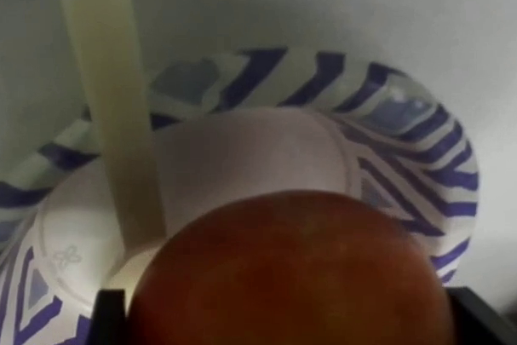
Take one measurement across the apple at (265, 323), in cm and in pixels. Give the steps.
True span ~ 7.1 cm
Endpoints: (130, 331), (451, 314)
Span in the image = sqrt((451 - 130)**2 + (331 - 314)**2) = 321 px
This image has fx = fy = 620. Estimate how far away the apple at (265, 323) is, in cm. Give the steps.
Depth = focal length * true span / span in the image = 620 * 7.1 / 321 = 13.7 cm
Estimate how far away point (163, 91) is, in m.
0.125
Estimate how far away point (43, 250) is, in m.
0.192
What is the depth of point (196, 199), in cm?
19.0
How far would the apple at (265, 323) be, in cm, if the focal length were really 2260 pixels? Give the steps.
Depth = focal length * true span / span in the image = 2260 * 7.1 / 321 = 50.0 cm
